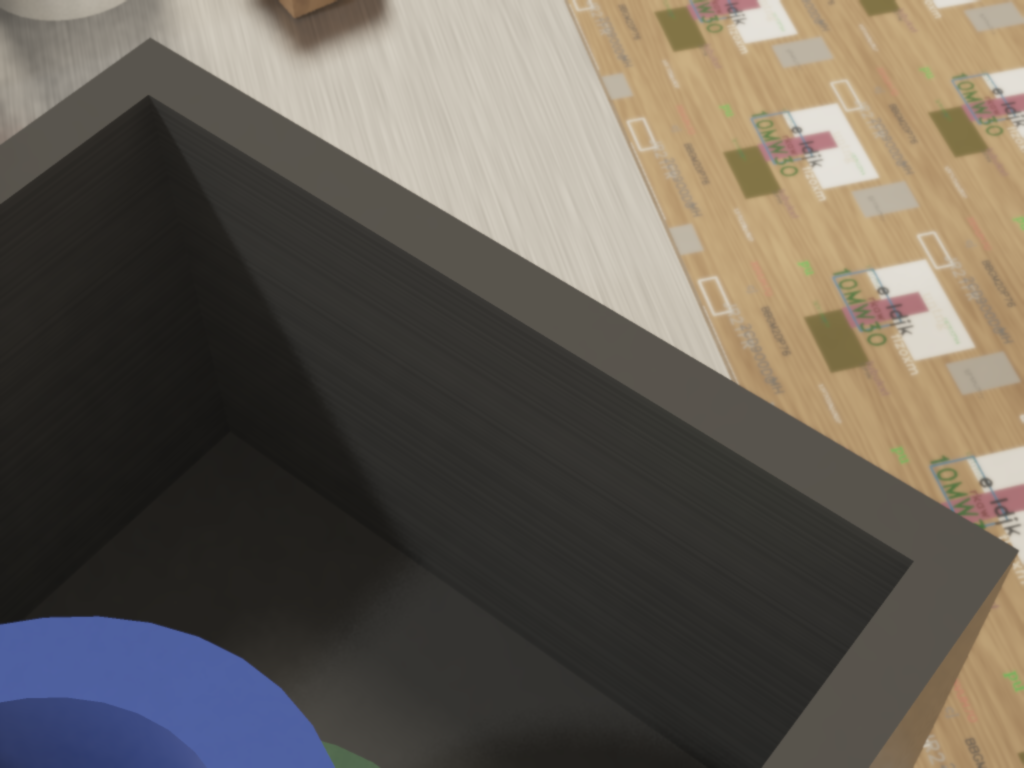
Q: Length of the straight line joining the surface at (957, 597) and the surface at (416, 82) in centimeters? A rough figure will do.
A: 30 centimeters.
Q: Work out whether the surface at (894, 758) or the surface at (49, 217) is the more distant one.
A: The surface at (49, 217).
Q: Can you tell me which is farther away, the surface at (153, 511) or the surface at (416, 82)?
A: The surface at (416, 82).
